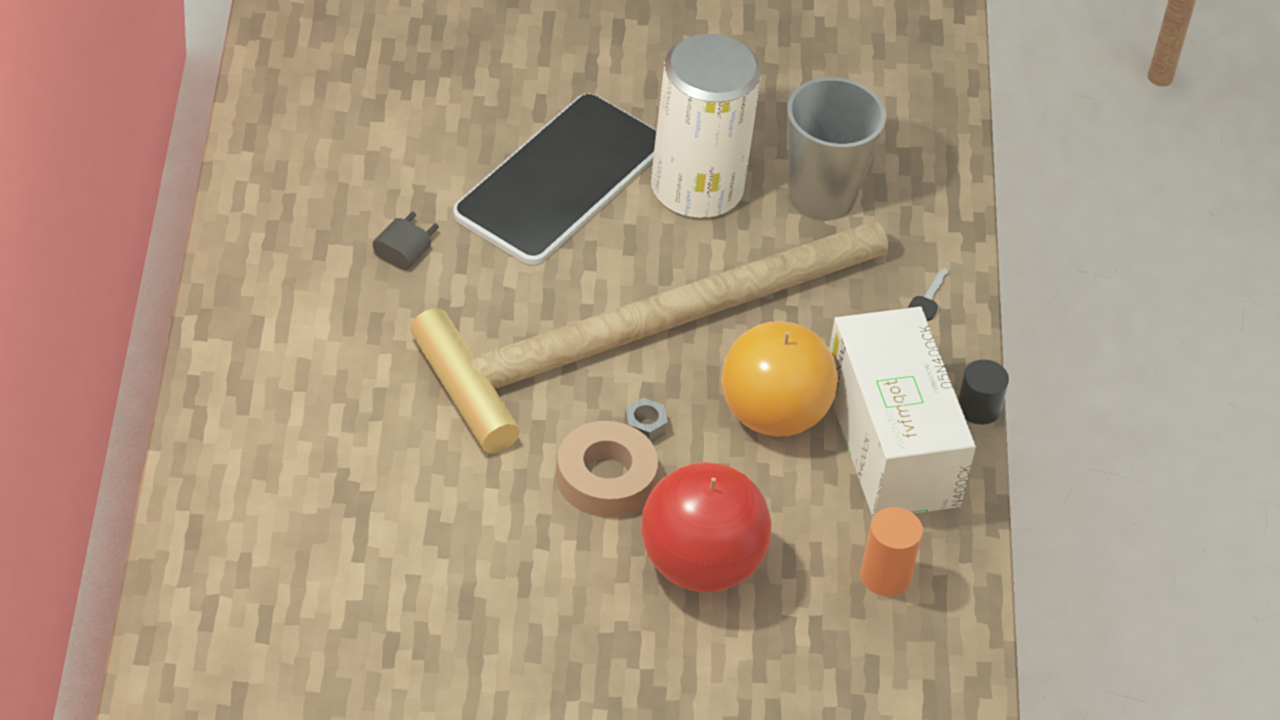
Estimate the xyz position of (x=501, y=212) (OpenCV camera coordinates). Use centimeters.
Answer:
(-9.6, -10.2, 216.2)

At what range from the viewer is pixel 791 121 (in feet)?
7.00

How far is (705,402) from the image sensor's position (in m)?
2.07

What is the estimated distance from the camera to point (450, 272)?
6.995 feet

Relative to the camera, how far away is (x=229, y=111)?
221.7 centimetres

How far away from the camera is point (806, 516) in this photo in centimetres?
201.6

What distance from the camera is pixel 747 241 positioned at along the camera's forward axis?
217.3 centimetres

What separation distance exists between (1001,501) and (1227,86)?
136.1cm

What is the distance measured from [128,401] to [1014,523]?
0.83 m

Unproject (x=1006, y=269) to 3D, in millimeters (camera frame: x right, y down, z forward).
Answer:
(363, -90, 3086)

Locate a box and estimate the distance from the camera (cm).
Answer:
(899, 412), 199.7 cm

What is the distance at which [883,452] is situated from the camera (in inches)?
77.81

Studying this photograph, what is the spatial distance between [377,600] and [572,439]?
0.17m

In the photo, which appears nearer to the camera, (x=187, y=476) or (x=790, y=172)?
(x=187, y=476)

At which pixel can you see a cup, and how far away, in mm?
(830, 144), 2123 mm

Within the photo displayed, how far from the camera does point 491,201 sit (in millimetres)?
2168

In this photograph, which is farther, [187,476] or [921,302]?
[921,302]

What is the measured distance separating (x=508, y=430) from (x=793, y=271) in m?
0.24

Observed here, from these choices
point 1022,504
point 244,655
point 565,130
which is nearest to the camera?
point 244,655
